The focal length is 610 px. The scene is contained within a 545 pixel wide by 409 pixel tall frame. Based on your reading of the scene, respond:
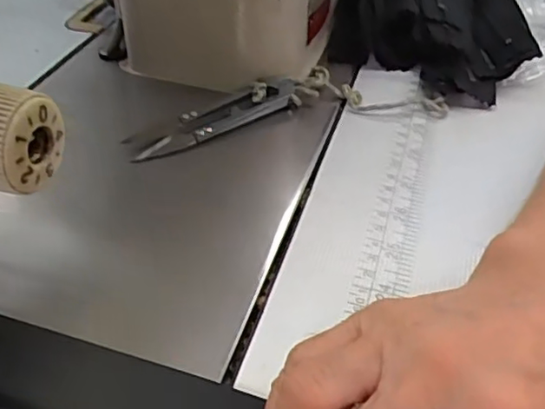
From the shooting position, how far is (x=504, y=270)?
21.6 centimetres

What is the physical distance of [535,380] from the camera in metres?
0.17

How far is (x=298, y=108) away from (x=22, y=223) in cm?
16.6

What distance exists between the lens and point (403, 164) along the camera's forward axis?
0.32 m

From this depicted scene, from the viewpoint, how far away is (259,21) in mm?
353

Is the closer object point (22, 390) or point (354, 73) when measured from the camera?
point (22, 390)

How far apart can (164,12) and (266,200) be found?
0.13m

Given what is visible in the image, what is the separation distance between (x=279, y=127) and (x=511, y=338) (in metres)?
0.20

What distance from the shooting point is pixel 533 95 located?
37.5 cm

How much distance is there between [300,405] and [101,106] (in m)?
0.23

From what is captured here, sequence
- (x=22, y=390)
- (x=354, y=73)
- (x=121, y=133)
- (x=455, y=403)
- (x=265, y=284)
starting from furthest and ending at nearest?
(x=354, y=73)
(x=121, y=133)
(x=265, y=284)
(x=22, y=390)
(x=455, y=403)

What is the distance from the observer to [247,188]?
351 mm

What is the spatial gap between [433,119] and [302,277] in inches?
5.83

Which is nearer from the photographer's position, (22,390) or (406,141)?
(22,390)

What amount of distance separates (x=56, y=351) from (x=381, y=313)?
0.12 metres

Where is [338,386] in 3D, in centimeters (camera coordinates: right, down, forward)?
(1.8, 5.0, 17.1)

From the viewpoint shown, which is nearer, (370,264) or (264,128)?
(370,264)

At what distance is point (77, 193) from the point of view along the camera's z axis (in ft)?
1.04

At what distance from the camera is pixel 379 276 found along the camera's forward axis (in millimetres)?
260

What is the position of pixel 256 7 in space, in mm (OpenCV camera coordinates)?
(-9, -111, 342)

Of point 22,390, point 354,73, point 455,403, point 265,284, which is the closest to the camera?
point 455,403

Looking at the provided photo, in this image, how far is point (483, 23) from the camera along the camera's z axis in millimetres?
409

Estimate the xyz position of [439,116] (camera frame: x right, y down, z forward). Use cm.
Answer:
(9.6, -5.1, 35.5)
